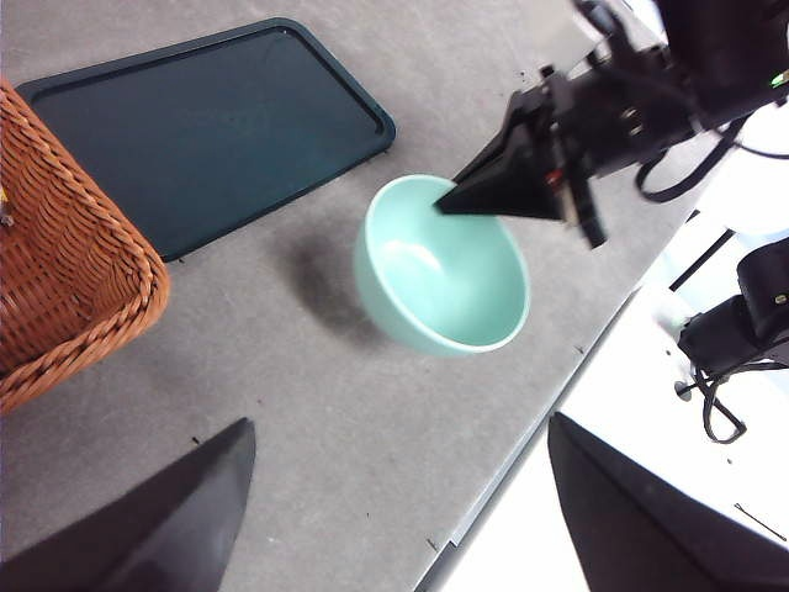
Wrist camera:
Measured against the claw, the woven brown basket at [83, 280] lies left.
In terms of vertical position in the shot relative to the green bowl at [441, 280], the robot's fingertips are further down.
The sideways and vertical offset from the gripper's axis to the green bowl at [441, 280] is 0.028 m right and 0.065 m down.
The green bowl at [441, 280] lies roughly 0.301 m from the fingertips.
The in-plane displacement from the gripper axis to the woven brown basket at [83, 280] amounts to 0.186 m left and 0.034 m down.
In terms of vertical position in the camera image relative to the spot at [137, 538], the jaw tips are further up.
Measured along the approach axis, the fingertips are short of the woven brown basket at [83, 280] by 0.202 m.
